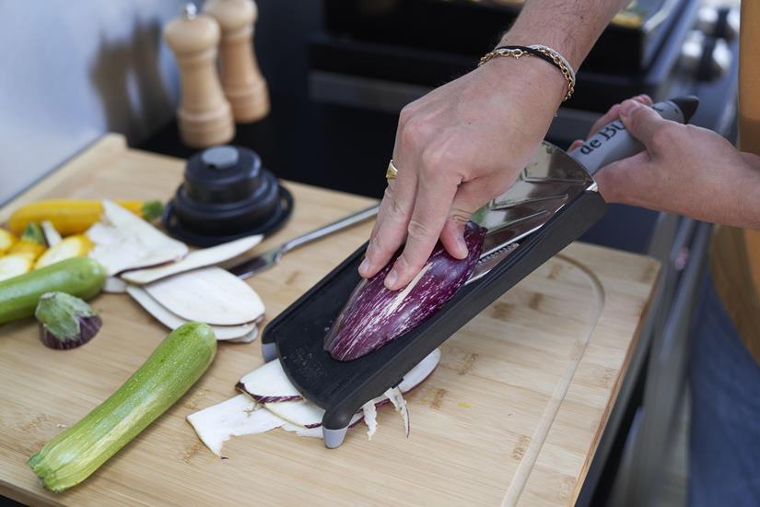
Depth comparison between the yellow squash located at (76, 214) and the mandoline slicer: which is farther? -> I'd go with the yellow squash.
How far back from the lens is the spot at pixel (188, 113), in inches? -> It's about 49.1 inches away.
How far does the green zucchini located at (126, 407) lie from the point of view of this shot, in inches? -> Roughly 33.1 inches from the viewpoint.
